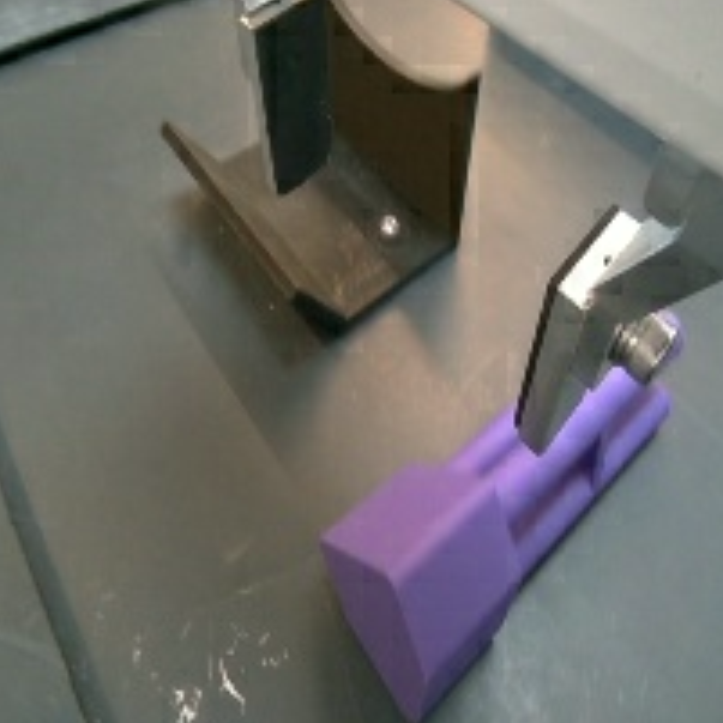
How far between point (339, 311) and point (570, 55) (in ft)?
0.658

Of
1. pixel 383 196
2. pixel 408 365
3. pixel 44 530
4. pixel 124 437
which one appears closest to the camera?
pixel 44 530

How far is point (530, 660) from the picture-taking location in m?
0.195

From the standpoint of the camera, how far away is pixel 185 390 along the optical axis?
0.255 meters

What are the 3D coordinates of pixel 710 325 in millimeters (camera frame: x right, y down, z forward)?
(177, -14, 277)

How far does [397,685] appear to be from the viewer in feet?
0.582

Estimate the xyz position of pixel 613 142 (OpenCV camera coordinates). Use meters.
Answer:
(0.162, -0.106, 0.356)

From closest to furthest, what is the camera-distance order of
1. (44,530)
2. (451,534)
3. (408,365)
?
(451,534) → (44,530) → (408,365)

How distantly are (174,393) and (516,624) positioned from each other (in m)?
0.162

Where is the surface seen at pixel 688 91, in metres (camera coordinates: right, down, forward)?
(0.036, -0.022, 0.060)

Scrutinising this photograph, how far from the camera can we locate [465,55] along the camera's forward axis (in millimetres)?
409

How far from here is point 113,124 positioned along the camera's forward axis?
1.181 feet

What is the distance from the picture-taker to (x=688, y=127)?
6.2 cm

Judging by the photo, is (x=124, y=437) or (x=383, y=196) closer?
(x=124, y=437)

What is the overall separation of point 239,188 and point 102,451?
12.8cm

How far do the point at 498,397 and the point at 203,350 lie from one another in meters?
0.138

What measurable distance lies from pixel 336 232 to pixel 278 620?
15.6cm

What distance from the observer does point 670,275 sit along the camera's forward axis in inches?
3.59

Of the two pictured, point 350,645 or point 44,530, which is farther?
point 44,530

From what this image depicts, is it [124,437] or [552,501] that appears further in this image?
[124,437]

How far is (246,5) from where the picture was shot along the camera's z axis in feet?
0.490

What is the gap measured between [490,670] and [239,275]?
7.35 inches

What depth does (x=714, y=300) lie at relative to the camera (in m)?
0.286
